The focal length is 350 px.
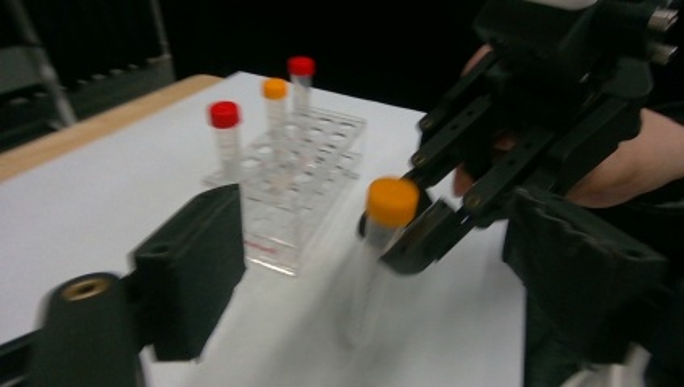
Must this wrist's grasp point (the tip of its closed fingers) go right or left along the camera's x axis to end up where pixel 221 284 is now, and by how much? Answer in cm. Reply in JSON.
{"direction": "left", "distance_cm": 3.8}

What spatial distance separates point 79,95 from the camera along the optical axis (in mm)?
1929

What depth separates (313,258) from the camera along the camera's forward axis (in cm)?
30.3

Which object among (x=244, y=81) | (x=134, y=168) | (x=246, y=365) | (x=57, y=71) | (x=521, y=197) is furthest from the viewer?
(x=57, y=71)

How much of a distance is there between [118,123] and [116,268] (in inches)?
12.39

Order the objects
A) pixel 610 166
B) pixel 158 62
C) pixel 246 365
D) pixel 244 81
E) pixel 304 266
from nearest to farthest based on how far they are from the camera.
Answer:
pixel 610 166 → pixel 246 365 → pixel 304 266 → pixel 244 81 → pixel 158 62

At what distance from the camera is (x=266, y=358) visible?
0.759 feet

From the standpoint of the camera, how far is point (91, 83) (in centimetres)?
205.7

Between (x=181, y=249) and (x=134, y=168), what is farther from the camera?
(x=134, y=168)

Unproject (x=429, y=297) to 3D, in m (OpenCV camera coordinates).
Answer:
(0.070, 0.082, 0.277)

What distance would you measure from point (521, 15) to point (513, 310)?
0.711 feet

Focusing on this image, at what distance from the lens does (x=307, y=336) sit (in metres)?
0.245

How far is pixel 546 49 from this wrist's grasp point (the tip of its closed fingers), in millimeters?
98

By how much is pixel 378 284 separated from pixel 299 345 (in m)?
0.098

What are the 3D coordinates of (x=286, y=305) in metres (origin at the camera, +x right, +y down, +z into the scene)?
(-0.042, 0.084, 0.265)

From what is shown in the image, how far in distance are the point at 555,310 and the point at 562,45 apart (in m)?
0.104

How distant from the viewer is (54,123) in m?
1.637

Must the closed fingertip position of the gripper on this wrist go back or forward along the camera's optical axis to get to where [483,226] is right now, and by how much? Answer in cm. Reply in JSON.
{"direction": "forward", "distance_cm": 4.5}

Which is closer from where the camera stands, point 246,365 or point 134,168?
point 246,365

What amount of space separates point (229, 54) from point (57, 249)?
1251mm

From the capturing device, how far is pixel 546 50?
0.450 feet

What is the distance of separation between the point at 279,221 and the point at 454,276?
15.2cm

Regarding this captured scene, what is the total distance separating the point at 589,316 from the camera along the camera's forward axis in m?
0.068

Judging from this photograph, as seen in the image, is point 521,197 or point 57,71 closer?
point 521,197

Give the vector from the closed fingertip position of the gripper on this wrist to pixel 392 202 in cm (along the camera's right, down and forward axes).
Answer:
(1.1, -0.4, 3.1)

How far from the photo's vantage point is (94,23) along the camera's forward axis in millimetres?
1958

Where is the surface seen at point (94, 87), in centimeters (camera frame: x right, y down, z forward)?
(-144.5, -62.0, 202.9)
